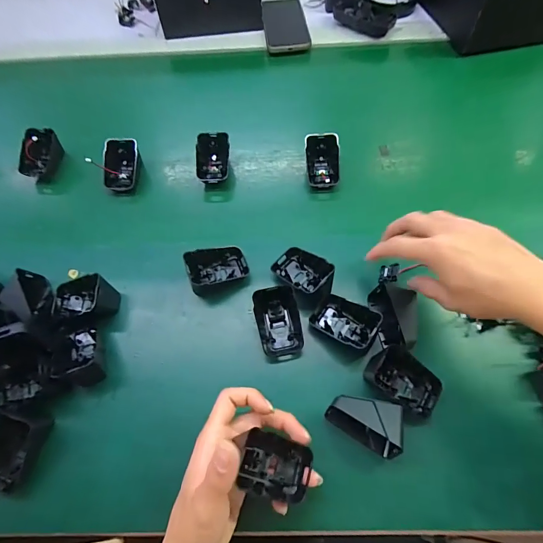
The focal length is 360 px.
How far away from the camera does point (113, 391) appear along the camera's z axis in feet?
1.297

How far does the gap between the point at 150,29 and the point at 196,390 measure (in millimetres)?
654

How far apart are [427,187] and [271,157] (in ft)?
2.050

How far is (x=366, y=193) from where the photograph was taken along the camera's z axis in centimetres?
101.9

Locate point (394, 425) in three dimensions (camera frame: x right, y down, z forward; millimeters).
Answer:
(107, 135, 314)

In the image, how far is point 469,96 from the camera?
81.1 cm

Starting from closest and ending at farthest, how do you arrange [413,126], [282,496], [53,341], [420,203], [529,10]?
[282,496]
[53,341]
[529,10]
[413,126]
[420,203]

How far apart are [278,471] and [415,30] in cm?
72.0

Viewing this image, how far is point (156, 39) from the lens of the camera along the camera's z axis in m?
0.662

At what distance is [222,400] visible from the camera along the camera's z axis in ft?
1.016

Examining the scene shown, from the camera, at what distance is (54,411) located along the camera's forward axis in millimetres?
359

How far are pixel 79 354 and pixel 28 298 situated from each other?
0.296 ft

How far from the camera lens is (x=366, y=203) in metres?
1.029

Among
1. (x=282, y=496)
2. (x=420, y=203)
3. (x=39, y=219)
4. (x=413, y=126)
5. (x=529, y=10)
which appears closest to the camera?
(x=282, y=496)

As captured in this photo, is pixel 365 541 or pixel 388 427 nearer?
pixel 388 427

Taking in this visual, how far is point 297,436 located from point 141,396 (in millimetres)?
199

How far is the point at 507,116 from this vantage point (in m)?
0.798

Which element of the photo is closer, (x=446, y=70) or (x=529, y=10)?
(x=529, y=10)

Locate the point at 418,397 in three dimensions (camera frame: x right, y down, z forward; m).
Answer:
(0.145, 0.125, 0.354)

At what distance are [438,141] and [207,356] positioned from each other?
807 millimetres

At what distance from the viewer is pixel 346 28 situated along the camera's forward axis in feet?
2.129

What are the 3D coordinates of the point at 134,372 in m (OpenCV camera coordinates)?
(-0.154, 0.114, 0.404)

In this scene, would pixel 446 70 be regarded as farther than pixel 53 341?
Yes
